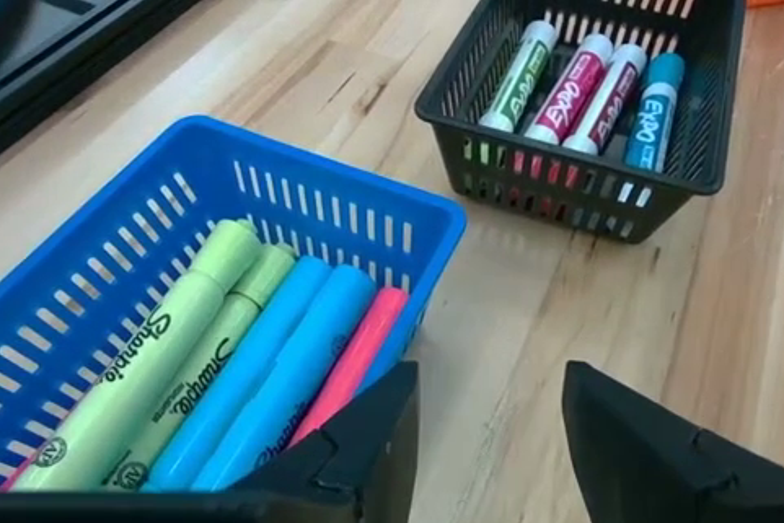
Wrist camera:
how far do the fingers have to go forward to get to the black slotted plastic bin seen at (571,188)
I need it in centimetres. 11 cm
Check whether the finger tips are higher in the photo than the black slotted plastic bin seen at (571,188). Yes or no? no
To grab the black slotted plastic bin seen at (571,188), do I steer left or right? right
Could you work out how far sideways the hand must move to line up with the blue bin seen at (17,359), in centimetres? 14 cm left
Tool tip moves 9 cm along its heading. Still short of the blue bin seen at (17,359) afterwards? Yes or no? no
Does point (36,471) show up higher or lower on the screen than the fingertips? lower
